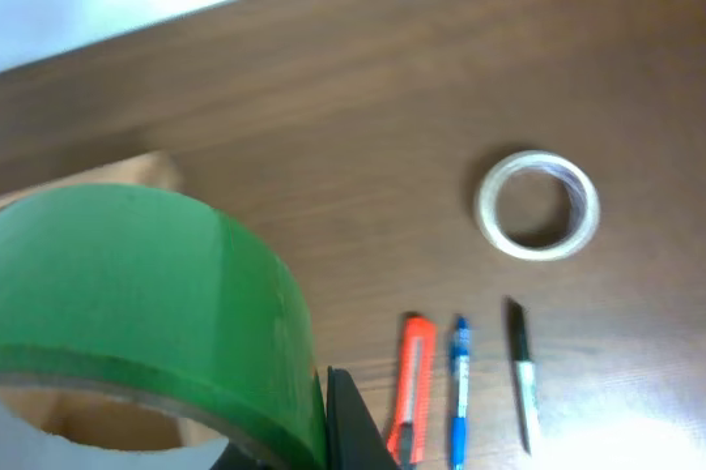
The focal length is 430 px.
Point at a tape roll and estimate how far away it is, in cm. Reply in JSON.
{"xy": [535, 161], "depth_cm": 37.1}
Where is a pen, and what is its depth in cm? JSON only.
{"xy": [459, 351], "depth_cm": 38.4}
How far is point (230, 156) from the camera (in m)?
0.438
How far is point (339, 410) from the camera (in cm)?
7.1
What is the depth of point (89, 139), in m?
0.467
